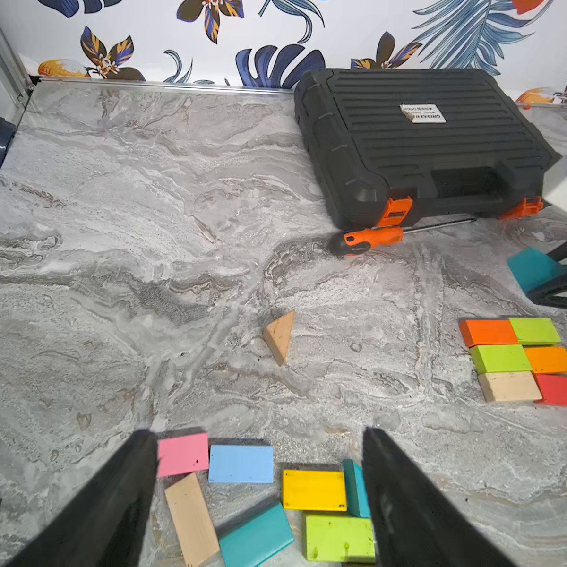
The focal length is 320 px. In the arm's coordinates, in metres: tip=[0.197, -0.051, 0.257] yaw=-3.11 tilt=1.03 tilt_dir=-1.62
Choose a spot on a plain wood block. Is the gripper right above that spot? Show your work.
Plain wood block: pixel (199, 546)
Where the gripper would land: (229, 469)
Error right in the image ~ -0.023 m
Error up in the image ~ -0.052 m
Image right, in the arm's axes = (cos(yaw), sin(yaw)) = (cos(-3.11), sin(-3.11)) = (-1.000, -0.032)
Image up, in the arm's axes = (-sin(yaw), cos(yaw)) = (0.032, -1.000)
Move = error right * image right + error up * image up = -0.023 * (-1.000, -0.032) + (-0.052) * (0.032, -1.000) = (0.021, 0.053) m
Target = tip + move = (0.197, -0.051) + (0.021, 0.053) = (0.218, 0.002) m
Distance to move = sqrt(0.021**2 + 0.053**2) = 0.057 m
Lined up (within 0.02 m)? 0.057 >= 0.02, so no
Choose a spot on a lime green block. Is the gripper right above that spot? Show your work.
Lime green block: pixel (492, 357)
Where the gripper would land: (229, 469)
Error right in the image ~ 0.306 m
Error up in the image ~ 0.105 m
Image right, in the arm's axes = (cos(yaw), sin(yaw)) = (cos(-3.11), sin(-3.11)) = (-1.000, -0.032)
Image up, in the arm's axes = (-sin(yaw), cos(yaw)) = (0.032, -1.000)
Move = error right * image right + error up * image up = 0.306 * (-1.000, -0.032) + 0.105 * (0.032, -1.000) = (-0.303, -0.115) m
Target = tip + move = (0.197, -0.051) + (-0.303, -0.115) = (-0.106, -0.166) m
Distance to move = sqrt((-0.303)**2 + (-0.115)**2) = 0.324 m
Lined up (within 0.02 m)? 0.324 >= 0.02, so no
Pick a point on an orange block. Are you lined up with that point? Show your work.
Orange block: pixel (480, 331)
Where the gripper would land: (229, 469)
Error right in the image ~ 0.301 m
Error up in the image ~ 0.135 m
Image right, in the arm's axes = (cos(yaw), sin(yaw)) = (cos(-3.11), sin(-3.11)) = (-1.000, -0.032)
Image up, in the arm's axes = (-sin(yaw), cos(yaw)) = (0.032, -1.000)
Move = error right * image right + error up * image up = 0.301 * (-1.000, -0.032) + 0.135 * (0.032, -1.000) = (-0.297, -0.145) m
Target = tip + move = (0.197, -0.051) + (-0.297, -0.145) = (-0.100, -0.196) m
Distance to move = sqrt((-0.297)**2 + (-0.145)**2) = 0.331 m
Lined up (within 0.02 m)? 0.331 >= 0.02, so no
